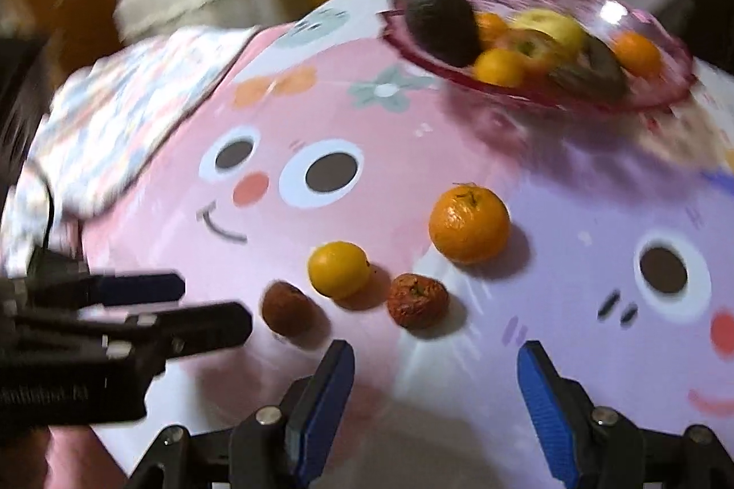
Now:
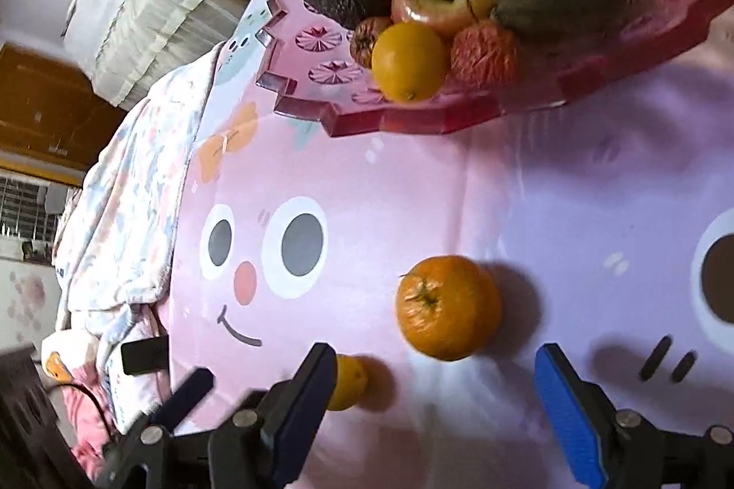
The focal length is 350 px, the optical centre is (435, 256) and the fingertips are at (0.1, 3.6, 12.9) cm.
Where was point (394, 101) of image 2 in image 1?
[489, 83]
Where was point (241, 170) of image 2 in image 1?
[284, 109]
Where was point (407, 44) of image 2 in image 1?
[507, 62]
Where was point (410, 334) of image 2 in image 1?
[440, 227]
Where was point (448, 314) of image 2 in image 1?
[484, 212]
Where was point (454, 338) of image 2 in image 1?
[484, 228]
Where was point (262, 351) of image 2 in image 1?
[245, 249]
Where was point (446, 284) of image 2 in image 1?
[485, 195]
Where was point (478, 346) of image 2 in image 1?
[491, 251]
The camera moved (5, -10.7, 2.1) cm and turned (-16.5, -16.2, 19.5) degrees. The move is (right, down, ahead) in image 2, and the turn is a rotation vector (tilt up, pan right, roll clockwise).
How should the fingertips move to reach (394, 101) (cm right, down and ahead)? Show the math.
Match in image 1: (489, 83)
Lens distortion: too large to triangulate
Depth by eye ≈ 12.3 cm
Right of the camera ≈ -1.6 cm
Down from the camera ≈ -5.9 cm
Offset = (right, down, depth) - fingertips = (-1.6, -5.9, 12.3) - (0.1, 3.6, 12.9) = (-1.7, -9.5, -0.6) cm
Is that point where the fingertips would close? no
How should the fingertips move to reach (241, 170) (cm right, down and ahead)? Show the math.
Match in image 1: (284, 109)
Lens distortion: noticeable, but triangulation still works here
Without the rotation = (284, 109) rotated by (16.5, 16.2, -19.5) degrees = (318, 46)
Shift in y = 46 - 170 = -124 px
Pixels from centre = 46 - 256 = -210 px
Depth = (focal length × move down - pixels from centre × move ahead) / shift = (350 × (-10.7) - (-210) × 2.1) / (-124) = (-3745 - (-441)) / (-124) = -3304 / (-124) = 26.6 cm
Right of the camera ≈ -17.0 cm
Down from the camera ≈ -7.5 cm
Offset = (right, down, depth) - fingertips = (-17.0, -7.5, 26.6) - (0.1, 3.6, 12.9) = (-17.1, -11.1, 13.7) cm
Is that point where the fingertips would close? no
